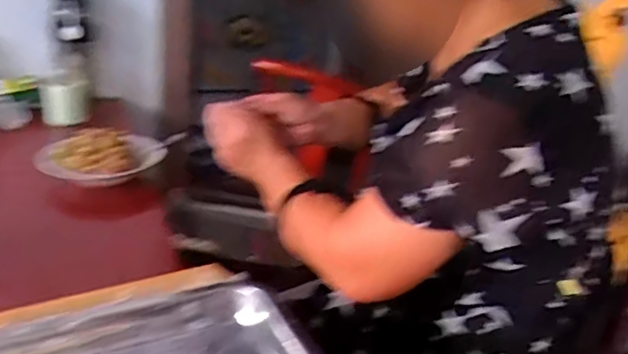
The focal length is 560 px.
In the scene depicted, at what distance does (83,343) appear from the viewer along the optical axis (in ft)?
1.708

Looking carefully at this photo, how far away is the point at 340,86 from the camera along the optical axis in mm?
1156

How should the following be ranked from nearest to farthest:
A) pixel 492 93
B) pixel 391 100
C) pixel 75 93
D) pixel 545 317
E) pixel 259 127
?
pixel 492 93, pixel 545 317, pixel 259 127, pixel 391 100, pixel 75 93

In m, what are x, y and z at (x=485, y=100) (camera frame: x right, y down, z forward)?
(0.161, -0.072, 0.524)

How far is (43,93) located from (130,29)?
0.778ft

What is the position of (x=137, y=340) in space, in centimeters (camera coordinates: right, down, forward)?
(-17.1, 15.8, 53.5)

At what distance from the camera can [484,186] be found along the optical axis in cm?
54.3

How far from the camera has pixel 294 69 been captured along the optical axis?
1.323 meters

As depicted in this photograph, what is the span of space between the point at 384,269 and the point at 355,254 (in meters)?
0.034

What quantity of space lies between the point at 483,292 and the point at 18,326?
49.7cm

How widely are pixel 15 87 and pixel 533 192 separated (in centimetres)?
101.6

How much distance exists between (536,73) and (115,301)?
467mm

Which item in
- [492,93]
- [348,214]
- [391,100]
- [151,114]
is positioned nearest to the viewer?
[492,93]

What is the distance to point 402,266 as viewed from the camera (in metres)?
0.583

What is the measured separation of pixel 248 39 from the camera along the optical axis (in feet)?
7.048

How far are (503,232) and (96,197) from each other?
58.6 cm

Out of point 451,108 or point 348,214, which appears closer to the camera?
point 451,108

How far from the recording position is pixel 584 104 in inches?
21.44

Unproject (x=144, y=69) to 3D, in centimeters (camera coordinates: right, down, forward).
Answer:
(-39.4, -25.0, 128.4)

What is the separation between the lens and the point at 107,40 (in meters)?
1.221

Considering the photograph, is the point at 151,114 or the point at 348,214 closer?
the point at 348,214

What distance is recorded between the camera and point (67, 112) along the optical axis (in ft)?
3.579

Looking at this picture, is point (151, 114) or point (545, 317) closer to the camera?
point (545, 317)
